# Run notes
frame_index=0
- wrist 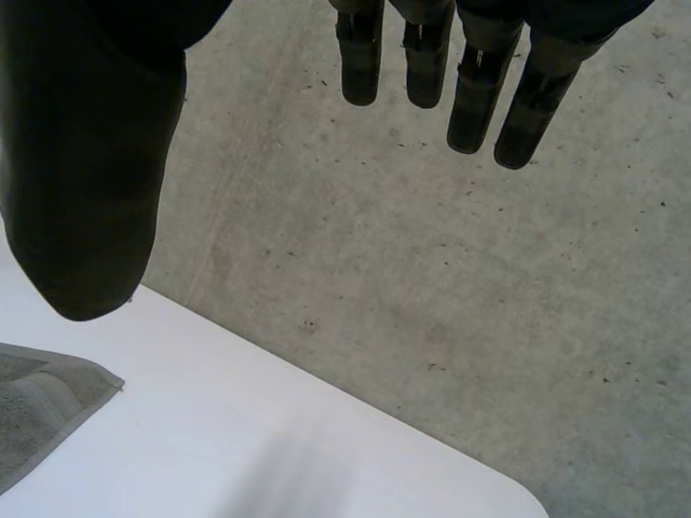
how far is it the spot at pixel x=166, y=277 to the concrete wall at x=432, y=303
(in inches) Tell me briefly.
Around 17.5 inches.
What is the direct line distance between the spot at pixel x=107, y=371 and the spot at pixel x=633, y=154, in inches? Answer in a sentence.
That's roughly 28.4 inches.
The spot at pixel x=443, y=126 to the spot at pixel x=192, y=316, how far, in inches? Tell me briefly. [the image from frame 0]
Roughly 19.5 inches in a straight line.
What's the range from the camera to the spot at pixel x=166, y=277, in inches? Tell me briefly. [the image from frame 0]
Looks like 28.5 inches.
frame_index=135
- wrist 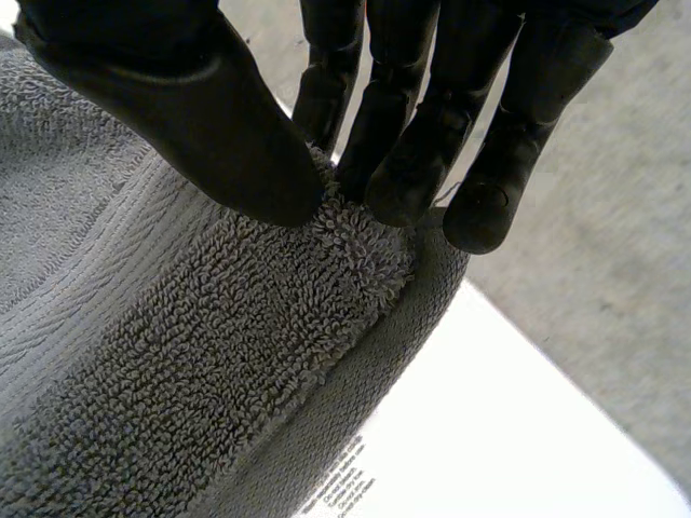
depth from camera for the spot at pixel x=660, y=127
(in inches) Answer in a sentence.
The depth is 19.1 inches.
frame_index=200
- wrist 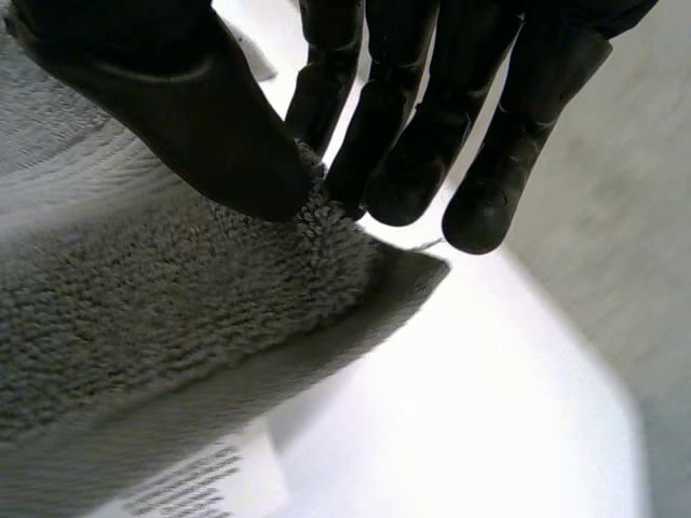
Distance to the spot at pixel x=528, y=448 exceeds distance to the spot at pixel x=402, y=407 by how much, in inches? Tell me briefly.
Looks like 2.7 inches.
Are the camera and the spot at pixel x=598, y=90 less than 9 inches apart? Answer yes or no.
no
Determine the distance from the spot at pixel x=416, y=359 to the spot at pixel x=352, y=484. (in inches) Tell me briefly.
Estimated: 4.5 inches.
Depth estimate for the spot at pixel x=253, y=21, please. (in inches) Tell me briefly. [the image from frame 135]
Maybe 29.9 inches.
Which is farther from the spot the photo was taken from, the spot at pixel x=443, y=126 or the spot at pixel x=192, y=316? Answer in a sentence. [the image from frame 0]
The spot at pixel x=192, y=316 is further.
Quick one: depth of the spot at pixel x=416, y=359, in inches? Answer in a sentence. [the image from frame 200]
It's roughly 12.1 inches from the lens.
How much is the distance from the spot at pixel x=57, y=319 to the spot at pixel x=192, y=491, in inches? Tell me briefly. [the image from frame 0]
Approximately 11.9 inches.
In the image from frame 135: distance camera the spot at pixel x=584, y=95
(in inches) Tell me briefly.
Around 20.4 inches.
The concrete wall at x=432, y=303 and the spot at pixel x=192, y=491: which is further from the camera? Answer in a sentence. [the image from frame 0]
It would be the concrete wall at x=432, y=303.
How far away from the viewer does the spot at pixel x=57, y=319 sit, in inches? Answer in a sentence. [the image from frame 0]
It's about 21.3 inches away.
